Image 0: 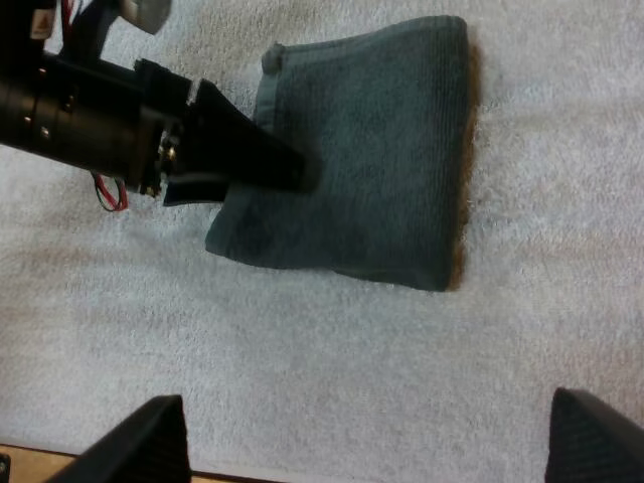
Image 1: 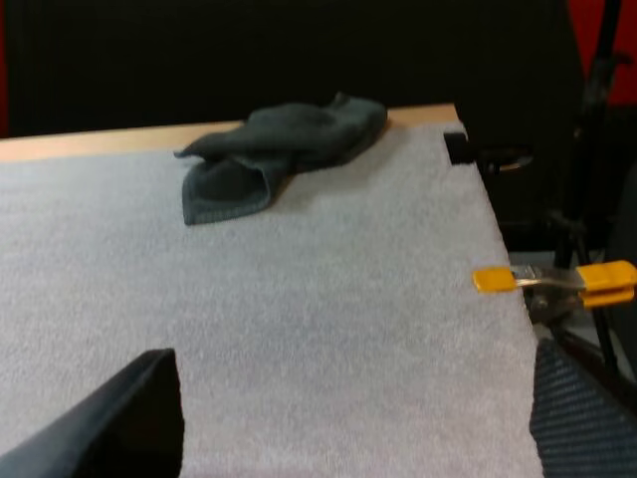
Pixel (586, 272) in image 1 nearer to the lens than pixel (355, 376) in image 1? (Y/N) N
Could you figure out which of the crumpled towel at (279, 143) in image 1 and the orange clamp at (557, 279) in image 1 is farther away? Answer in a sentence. Between the crumpled towel at (279, 143) in image 1 and the orange clamp at (557, 279) in image 1, the more distant from the lens is the crumpled towel.
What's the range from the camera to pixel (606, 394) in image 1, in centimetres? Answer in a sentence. Pixel (606, 394) in image 1 has a depth from the camera of 8.9 cm.
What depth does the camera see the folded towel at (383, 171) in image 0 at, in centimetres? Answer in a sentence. Seen from the camera, the folded towel at (383, 171) in image 0 lies at a depth of 36.6 cm.
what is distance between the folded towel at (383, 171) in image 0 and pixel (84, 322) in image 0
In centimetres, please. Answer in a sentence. A string stretched from the folded towel at (383, 171) in image 0 to pixel (84, 322) in image 0 would measure 28.6 cm.
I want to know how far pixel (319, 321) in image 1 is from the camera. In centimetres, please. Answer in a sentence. Pixel (319, 321) in image 1 is at a depth of 54.1 cm.
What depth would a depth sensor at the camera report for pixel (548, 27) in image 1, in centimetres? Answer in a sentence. From the lens, pixel (548, 27) in image 1 is about 111.5 cm away.
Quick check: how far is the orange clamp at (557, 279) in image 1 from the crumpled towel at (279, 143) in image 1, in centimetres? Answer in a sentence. The Euclidean distance from the orange clamp at (557, 279) in image 1 to the crumpled towel at (279, 143) in image 1 measures 32.4 cm.
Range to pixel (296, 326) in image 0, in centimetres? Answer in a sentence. Measured from the camera, pixel (296, 326) in image 0 is 39.4 cm away.
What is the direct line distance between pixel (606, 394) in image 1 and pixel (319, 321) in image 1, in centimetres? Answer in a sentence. From pixel (606, 394) in image 1 to pixel (319, 321) in image 1 it is 45.6 cm.
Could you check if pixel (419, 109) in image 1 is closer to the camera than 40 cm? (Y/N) N
